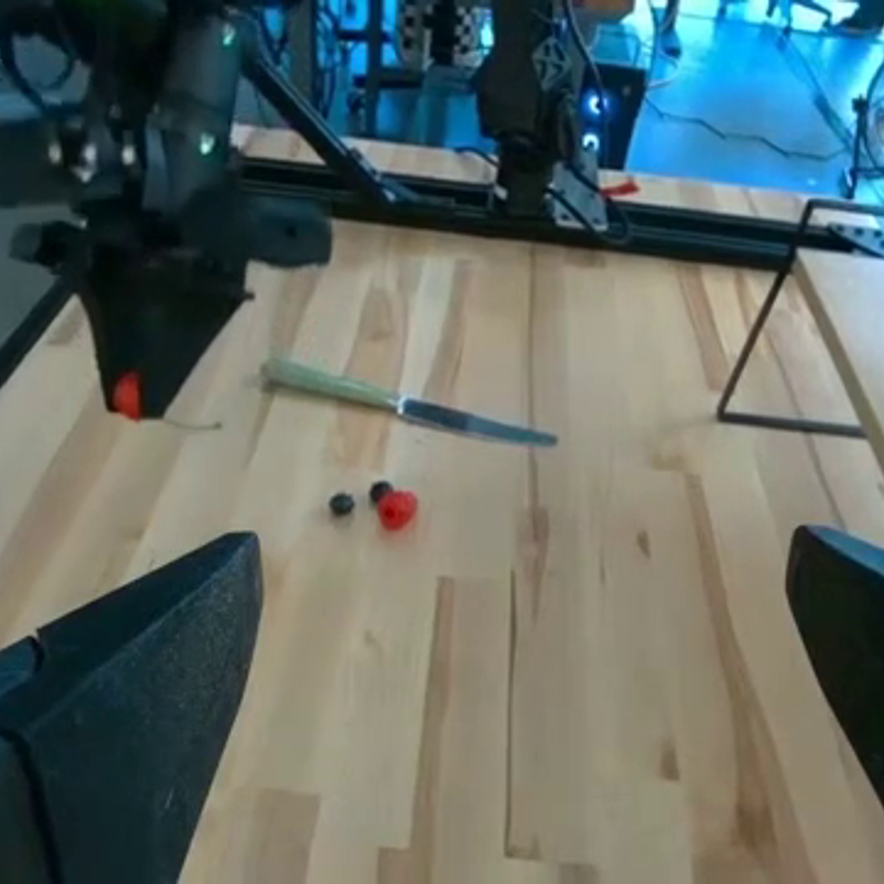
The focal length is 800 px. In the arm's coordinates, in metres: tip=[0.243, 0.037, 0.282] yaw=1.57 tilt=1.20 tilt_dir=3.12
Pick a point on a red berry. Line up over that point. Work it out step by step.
Red berry: at (401, 504)
Spot straight below the gripper: below the picture
Offset right in the picture ~ -0.038 m
Offset up in the picture ~ 0.274 m
Picture right, in the arm's axes = (cos(yaw), sin(yaw)) = (cos(1.57), sin(1.57)) = (0.001, 1.000)
Picture up, in the arm's axes = (-sin(yaw), cos(yaw)) = (-1.000, 0.001)
Move = offset right * picture right + offset up * picture up = -0.038 * (0.001, 1.000) + 0.274 * (-1.000, 0.001) = (-0.274, -0.038) m
Target = tip + move = (0.243, 0.037) + (-0.274, -0.038) = (-0.031, -0.001) m
Distance to move = sqrt((-0.274)**2 + (-0.038)**2) = 0.277 m
Lined up before moving (within 0.02 m)? 0.277 >= 0.02, so no
